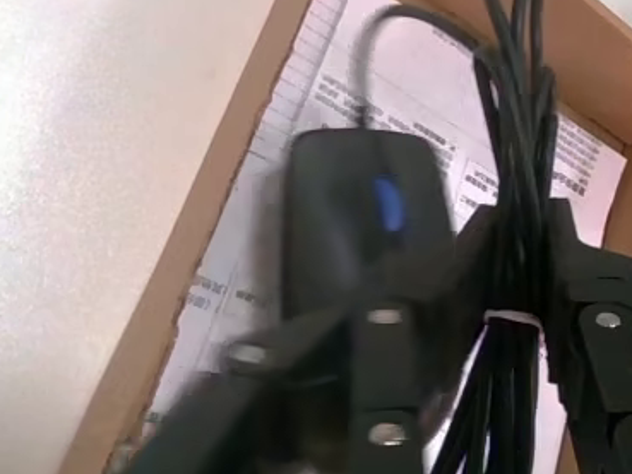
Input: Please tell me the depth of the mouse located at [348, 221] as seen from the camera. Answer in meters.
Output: 0.218 meters
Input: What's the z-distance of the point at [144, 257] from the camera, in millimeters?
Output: 225 millimeters
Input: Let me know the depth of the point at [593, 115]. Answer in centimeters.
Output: 28.0 centimeters
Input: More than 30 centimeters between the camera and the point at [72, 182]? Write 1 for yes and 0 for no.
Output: 0
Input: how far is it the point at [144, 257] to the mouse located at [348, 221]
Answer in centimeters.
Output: 5.8 centimeters
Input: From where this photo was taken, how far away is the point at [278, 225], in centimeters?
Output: 23.3 centimeters
